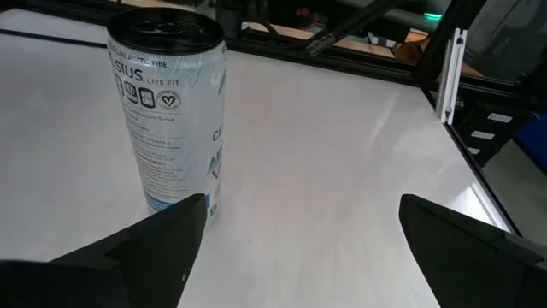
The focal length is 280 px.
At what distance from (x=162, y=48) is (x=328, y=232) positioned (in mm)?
205

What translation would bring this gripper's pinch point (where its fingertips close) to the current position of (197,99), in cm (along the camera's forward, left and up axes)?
(3.1, 5.0, 4.8)

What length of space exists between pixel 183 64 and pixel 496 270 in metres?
0.130

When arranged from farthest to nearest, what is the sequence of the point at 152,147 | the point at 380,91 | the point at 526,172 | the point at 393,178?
the point at 526,172
the point at 380,91
the point at 393,178
the point at 152,147

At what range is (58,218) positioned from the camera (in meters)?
0.220

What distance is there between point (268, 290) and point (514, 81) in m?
0.668

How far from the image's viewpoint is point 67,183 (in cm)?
24.3

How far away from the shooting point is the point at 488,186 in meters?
0.344

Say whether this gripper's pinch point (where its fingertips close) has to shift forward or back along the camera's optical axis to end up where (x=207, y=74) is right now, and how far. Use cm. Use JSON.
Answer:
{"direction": "forward", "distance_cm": 2.6}

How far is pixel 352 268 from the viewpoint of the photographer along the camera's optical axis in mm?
235

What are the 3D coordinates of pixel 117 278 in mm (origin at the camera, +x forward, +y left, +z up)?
(58, 34, -26)

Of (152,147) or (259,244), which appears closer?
(152,147)

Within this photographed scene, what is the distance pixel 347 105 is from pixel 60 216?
1.219 feet

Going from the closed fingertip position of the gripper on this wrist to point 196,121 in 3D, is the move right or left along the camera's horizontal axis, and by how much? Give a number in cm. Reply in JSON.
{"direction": "left", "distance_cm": 5.3}

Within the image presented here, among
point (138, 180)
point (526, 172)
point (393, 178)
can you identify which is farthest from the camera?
point (526, 172)

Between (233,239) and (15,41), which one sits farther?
(15,41)

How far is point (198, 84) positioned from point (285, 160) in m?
0.190

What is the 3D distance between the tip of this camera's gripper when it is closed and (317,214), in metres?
0.167

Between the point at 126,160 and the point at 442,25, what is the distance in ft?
1.671

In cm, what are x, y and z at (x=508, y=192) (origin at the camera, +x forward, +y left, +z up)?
(161.1, -137.3, -21.3)

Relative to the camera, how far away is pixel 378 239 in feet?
0.856

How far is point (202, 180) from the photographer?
184mm

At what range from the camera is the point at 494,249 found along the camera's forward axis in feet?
0.210

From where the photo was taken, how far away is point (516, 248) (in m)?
0.063

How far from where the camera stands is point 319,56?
49.5cm

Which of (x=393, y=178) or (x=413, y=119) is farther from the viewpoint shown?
(x=413, y=119)

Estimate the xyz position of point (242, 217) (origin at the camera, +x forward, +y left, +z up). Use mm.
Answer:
(251, 31, -55)
